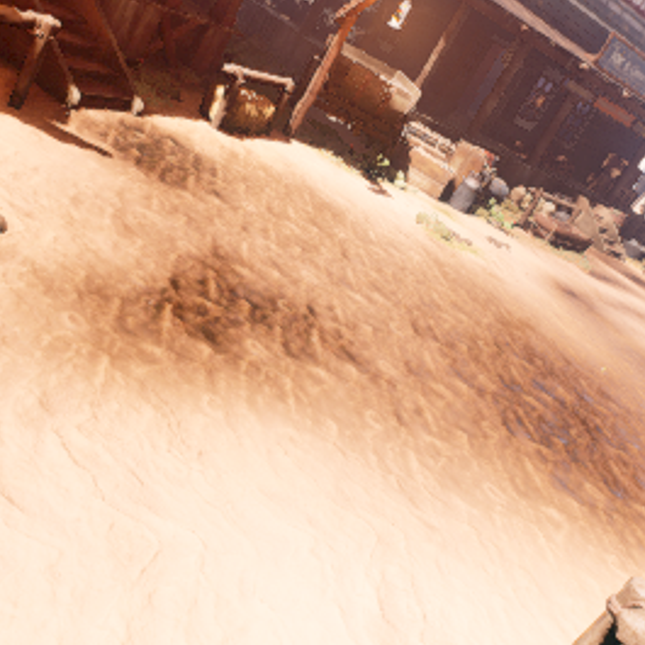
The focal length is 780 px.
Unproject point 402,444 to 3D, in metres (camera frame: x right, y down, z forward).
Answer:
(0.56, 0.82, 5.63)

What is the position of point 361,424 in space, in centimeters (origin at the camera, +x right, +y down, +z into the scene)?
(27, 68, 556)

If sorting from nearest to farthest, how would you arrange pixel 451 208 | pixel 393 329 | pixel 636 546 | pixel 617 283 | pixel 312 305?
pixel 636 546
pixel 312 305
pixel 393 329
pixel 451 208
pixel 617 283

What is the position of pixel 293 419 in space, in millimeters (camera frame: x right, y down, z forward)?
(-190, 598, 5125)

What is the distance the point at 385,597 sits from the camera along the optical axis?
163 inches

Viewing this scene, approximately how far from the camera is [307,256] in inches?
316

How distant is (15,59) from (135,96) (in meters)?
1.40

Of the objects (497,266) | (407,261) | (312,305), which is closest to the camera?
(312,305)

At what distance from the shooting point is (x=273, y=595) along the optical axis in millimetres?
3739

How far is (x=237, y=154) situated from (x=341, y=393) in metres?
5.22

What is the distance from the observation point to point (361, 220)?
10425 millimetres

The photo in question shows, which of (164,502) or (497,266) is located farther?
(497,266)

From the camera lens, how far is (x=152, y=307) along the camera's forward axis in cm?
542

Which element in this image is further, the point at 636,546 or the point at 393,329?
the point at 393,329

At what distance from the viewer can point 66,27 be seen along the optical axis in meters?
9.34

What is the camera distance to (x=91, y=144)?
24.8 feet

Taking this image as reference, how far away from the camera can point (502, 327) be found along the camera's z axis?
9.48 meters

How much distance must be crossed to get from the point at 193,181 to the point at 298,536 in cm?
495

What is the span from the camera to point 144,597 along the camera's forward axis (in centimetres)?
333

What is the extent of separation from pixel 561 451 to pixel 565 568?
1834mm

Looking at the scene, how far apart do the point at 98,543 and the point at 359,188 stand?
9.25 meters

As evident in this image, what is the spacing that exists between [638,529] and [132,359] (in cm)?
427
